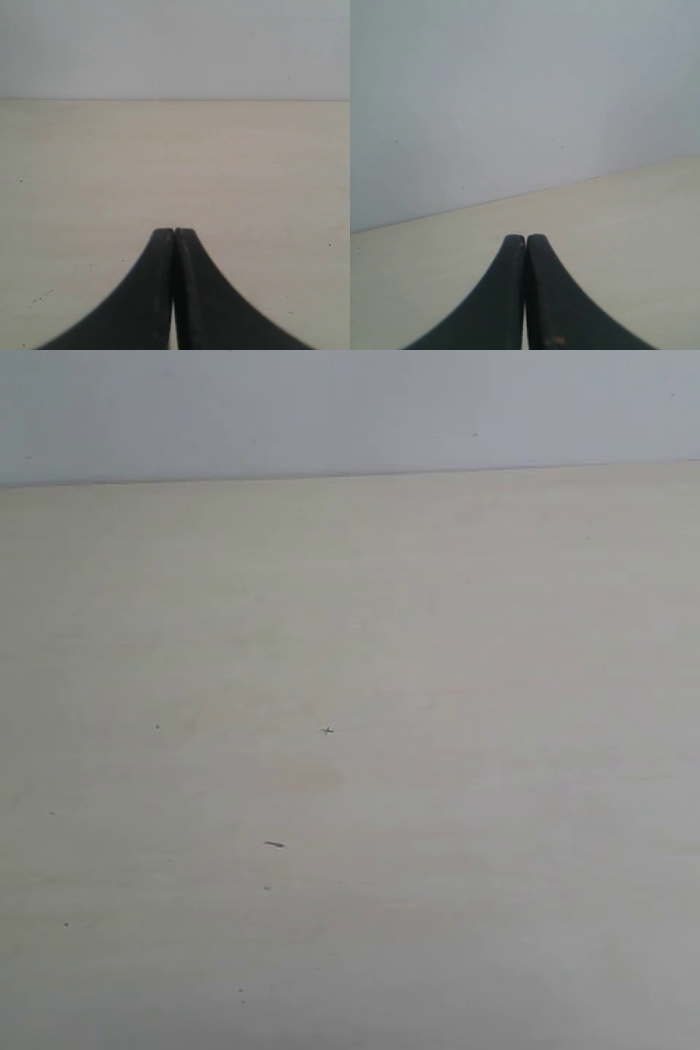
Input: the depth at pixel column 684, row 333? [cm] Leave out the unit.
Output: 36.0
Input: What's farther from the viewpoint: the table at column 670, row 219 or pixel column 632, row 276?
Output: table at column 670, row 219
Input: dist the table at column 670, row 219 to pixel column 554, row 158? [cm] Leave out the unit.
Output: 25.4
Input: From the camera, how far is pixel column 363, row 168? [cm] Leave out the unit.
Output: 69.1
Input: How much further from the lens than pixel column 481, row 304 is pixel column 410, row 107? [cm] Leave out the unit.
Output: 57.2
